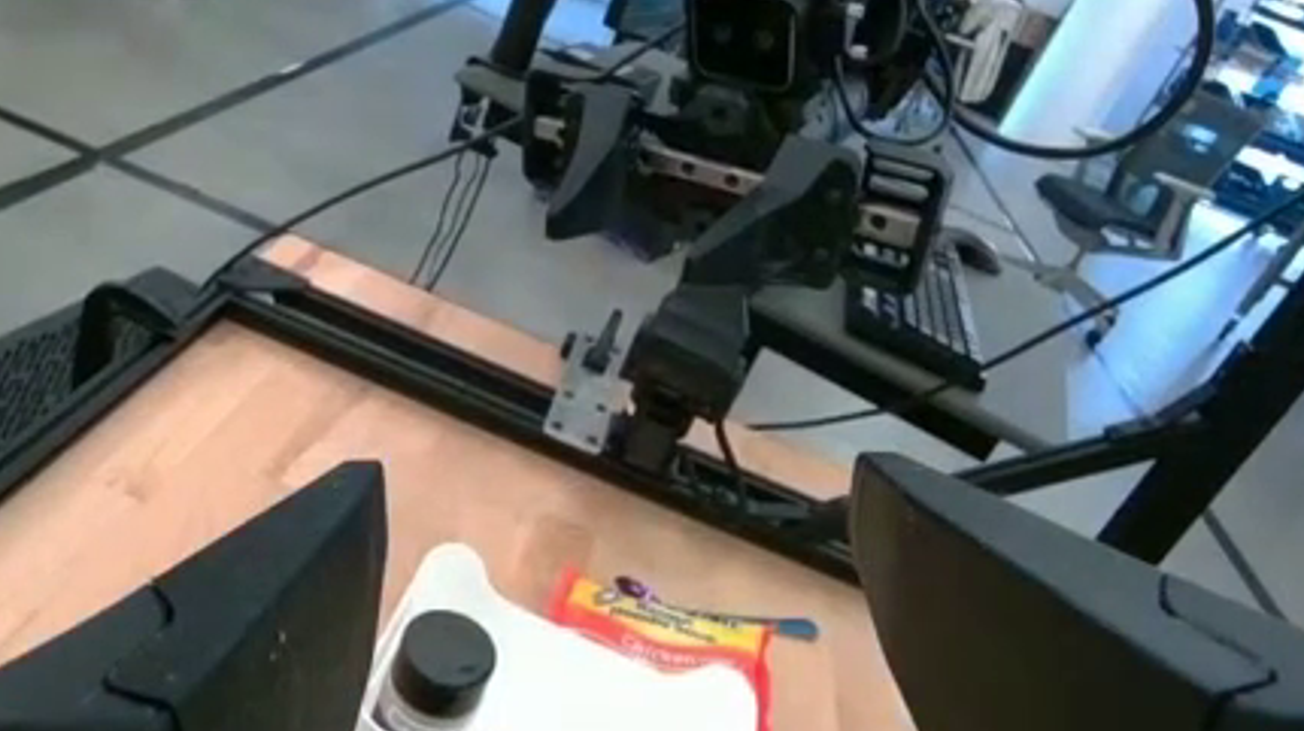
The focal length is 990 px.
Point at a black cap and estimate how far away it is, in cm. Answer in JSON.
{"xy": [447, 656], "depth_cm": 43.9}
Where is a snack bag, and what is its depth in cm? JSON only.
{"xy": [671, 638], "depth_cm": 61.0}
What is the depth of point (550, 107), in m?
0.439
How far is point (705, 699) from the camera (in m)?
0.541
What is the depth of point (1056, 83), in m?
4.924
